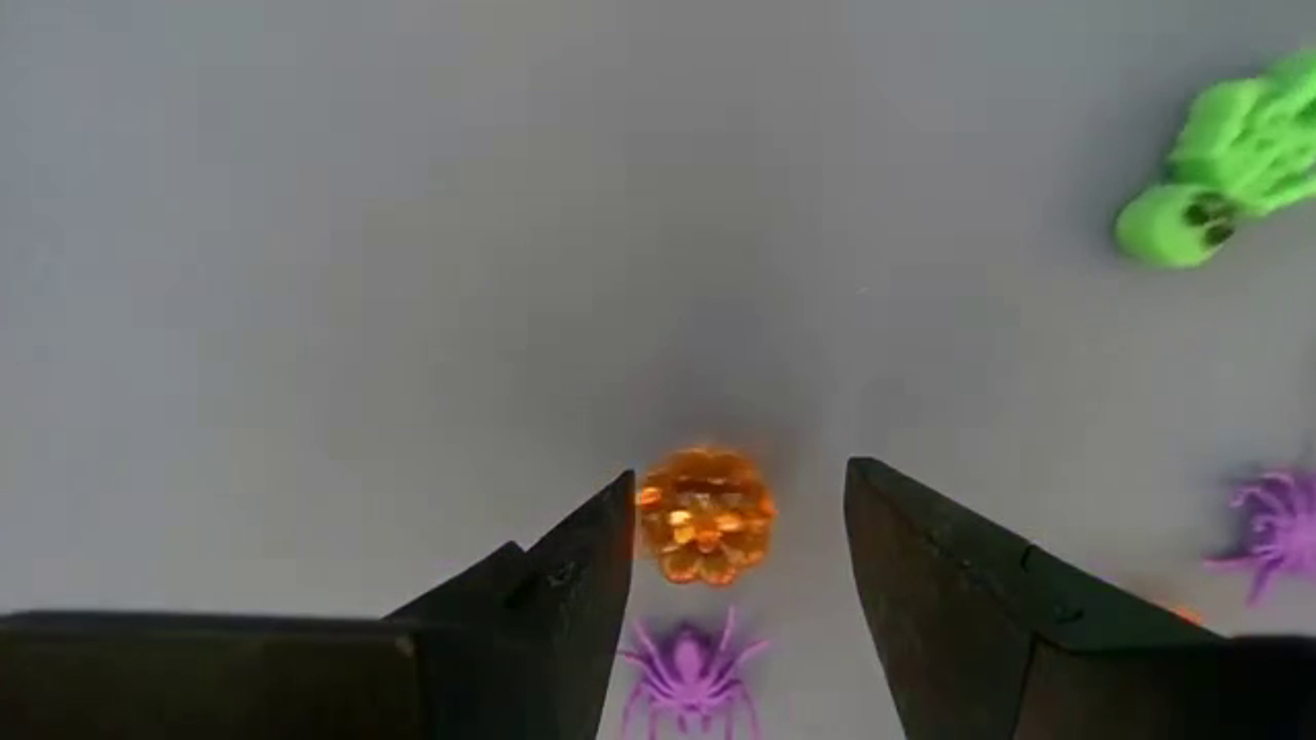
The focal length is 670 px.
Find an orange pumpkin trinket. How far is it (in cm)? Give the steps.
Location: (706, 514)
Edges: (706, 447), (706, 582)
Size in pixels = 582 − 447 = 135 px
Actual size ≈ 2.3 cm
Depth = focal length × actual size ÷ size in pixels = 670 × 2.3 ÷ 135 = 11.4 cm
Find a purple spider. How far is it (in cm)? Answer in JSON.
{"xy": [691, 669], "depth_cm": 12.4}
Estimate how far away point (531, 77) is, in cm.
10.1
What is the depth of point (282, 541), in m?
0.119
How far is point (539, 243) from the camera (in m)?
0.107
